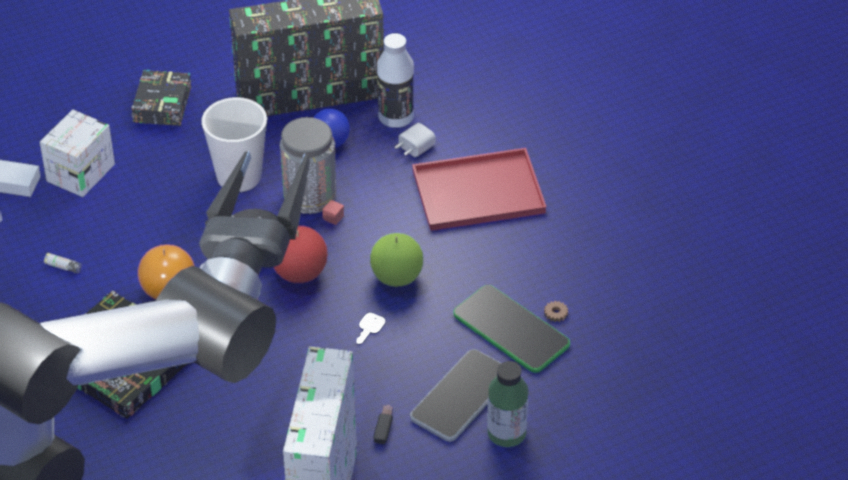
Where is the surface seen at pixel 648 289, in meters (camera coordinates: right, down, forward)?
(0.304, 0.067, 2.972)

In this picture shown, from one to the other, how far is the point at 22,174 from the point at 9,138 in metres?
0.105

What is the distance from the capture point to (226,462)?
9.081 feet

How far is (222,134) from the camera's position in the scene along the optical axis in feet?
10.182

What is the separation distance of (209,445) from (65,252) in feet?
1.328

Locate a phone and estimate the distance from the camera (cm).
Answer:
[511, 328], 291.2 cm

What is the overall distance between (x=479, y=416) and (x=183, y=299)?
1.619ft

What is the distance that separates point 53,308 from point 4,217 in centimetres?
19.3

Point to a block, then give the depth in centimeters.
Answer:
(333, 212), 304.5 centimeters

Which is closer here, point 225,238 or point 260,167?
point 225,238

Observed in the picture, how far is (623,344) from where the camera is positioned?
9.525 feet

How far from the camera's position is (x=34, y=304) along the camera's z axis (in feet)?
9.695

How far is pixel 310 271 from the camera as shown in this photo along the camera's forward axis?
9.656 ft

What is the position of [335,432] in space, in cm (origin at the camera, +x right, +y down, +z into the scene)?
(-10.3, 22.5, 256.0)

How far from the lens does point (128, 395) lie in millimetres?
2811

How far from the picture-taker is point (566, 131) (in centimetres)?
318.8

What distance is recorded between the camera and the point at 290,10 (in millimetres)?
3127

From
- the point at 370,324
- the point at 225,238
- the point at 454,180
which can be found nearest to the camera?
the point at 225,238
